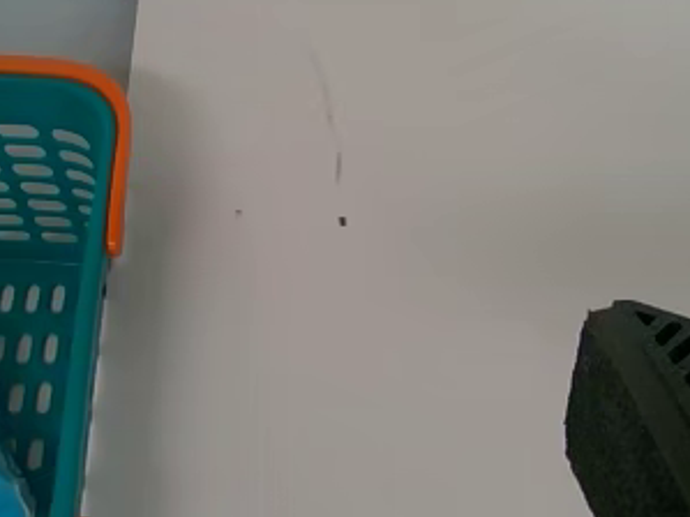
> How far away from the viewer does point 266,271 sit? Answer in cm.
48.8 cm.
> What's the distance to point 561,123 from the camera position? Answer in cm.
53.8 cm.
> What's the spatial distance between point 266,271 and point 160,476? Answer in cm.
12.1 cm.
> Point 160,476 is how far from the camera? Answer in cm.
43.7 cm.
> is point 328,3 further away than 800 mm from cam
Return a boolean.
False
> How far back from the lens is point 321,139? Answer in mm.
526 mm.
